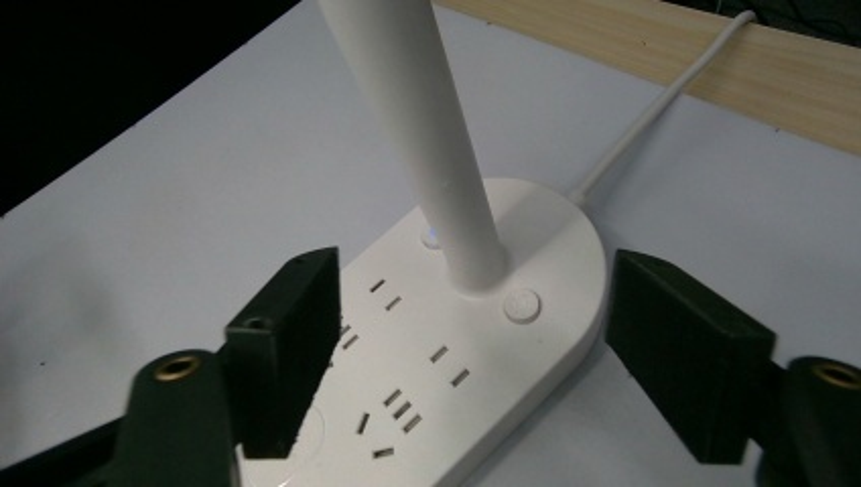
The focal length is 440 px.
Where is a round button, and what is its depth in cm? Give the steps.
Location: (520, 305)
Edge pixels: (504, 306), (541, 306)
Span in the image = 541 - 504 = 37 px
Real span ≈ 1.4 cm
Depth = focal length * real span / span in the image = 440 * 1.4 / 37 = 16.6 cm
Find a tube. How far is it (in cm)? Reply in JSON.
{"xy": [417, 112], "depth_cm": 10.8}
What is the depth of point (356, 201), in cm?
27.0
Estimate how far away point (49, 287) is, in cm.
31.2
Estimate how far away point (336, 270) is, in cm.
9.8
